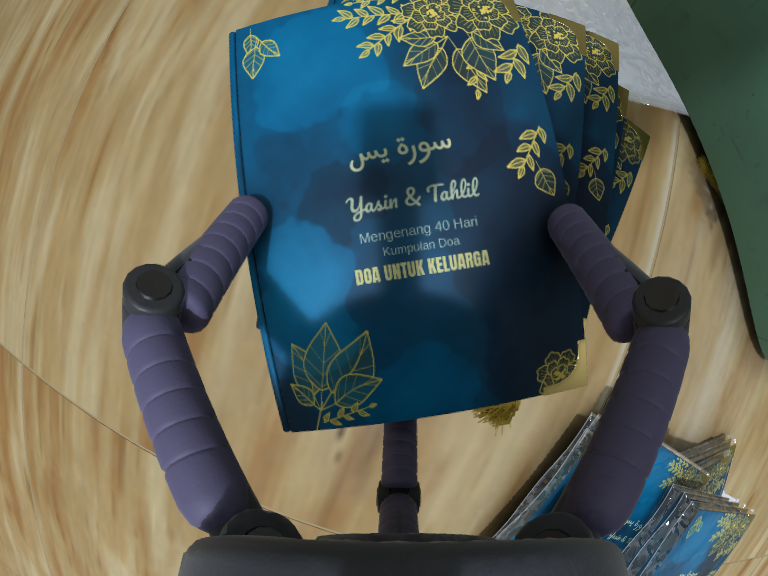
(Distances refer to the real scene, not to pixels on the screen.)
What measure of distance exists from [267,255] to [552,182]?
0.096 m

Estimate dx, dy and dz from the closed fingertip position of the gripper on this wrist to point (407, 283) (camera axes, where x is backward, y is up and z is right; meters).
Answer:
(0.014, 0.001, 0.000)

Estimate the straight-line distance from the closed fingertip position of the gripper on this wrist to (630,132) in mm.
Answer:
149

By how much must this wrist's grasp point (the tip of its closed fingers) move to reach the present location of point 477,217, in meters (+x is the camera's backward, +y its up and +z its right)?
(0.016, 0.021, 0.022)

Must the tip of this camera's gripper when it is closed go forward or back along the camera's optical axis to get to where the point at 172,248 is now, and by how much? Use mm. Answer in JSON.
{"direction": "forward", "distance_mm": 155}

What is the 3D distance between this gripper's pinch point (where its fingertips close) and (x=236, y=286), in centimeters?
20.0

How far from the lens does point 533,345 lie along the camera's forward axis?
116mm

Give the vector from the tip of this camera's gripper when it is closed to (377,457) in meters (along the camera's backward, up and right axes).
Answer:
(-0.163, -0.142, -0.013)

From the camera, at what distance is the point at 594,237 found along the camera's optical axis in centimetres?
8.8

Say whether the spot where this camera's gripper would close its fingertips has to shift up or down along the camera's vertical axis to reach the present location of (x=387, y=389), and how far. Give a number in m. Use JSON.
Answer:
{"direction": "down", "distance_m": 0.033}

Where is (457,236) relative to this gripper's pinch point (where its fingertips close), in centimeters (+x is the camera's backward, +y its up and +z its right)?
(1.5, 1.5, 1.5)

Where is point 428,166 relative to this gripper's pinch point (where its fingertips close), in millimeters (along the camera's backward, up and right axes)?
(17, 37, 6)

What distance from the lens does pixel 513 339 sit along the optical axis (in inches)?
4.58

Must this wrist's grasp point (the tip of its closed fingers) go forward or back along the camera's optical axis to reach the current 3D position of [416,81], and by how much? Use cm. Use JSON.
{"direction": "back", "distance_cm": 1.9}

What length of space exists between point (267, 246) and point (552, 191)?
9.4 cm

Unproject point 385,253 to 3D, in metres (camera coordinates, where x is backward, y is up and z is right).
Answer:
(-0.116, 0.011, 0.000)

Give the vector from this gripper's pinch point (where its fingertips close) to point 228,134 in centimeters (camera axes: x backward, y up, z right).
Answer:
(-14.8, 12.7, -13.7)

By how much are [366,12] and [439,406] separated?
5.49 inches

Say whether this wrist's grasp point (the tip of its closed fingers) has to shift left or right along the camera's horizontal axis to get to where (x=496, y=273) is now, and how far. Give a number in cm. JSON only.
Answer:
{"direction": "right", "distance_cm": 2.8}

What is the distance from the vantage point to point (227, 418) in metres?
0.294
